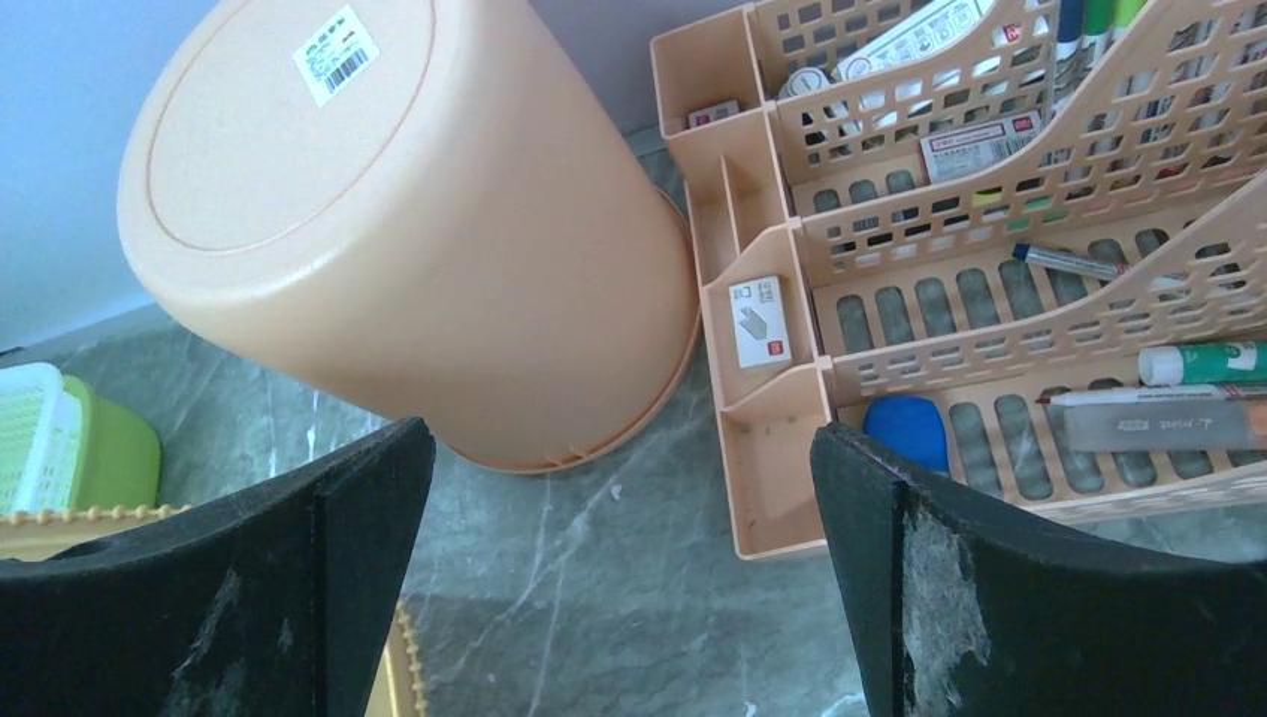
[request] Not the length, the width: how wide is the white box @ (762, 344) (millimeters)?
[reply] 29 millimeters
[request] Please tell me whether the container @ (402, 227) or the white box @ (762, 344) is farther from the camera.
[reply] The white box
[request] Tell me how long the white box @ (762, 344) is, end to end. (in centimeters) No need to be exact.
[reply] 5 centimeters
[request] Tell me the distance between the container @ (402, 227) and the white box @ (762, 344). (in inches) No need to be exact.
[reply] 9 inches
